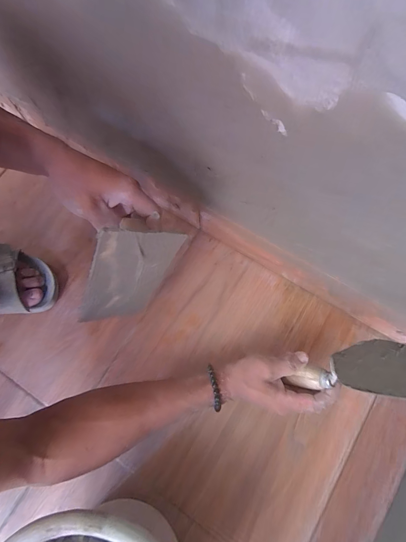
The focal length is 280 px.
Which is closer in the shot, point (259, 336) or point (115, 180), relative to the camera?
point (115, 180)

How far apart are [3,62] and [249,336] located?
21.02 inches

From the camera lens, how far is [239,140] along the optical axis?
259 millimetres

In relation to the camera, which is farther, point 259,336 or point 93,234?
point 93,234

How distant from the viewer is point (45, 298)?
47.4cm

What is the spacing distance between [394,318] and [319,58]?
1.135 feet

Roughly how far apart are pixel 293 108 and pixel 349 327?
37.2cm

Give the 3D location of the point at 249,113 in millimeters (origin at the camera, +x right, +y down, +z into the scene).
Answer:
(37, -125, 224)

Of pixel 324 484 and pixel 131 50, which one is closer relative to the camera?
pixel 131 50

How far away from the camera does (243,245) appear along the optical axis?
1.500 feet

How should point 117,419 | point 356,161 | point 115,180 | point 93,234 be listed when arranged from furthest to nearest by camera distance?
point 93,234 → point 117,419 → point 115,180 → point 356,161

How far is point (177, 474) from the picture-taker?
42.0 cm

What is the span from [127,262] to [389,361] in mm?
292

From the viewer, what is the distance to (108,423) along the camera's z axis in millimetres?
322

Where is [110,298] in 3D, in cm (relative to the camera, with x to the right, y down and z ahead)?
(-11.3, 3.4, 34.6)

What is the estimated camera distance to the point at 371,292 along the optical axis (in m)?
0.356

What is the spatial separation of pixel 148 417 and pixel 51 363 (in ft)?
0.731

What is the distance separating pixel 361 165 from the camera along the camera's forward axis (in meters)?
0.207

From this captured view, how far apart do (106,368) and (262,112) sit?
1.385ft

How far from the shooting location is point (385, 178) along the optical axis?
206 mm

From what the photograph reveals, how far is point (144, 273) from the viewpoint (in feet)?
1.077

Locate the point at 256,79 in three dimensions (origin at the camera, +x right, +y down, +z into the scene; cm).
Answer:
(3.7, -13.2, 19.4)

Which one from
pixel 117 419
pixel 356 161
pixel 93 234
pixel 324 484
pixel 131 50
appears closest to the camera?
pixel 356 161
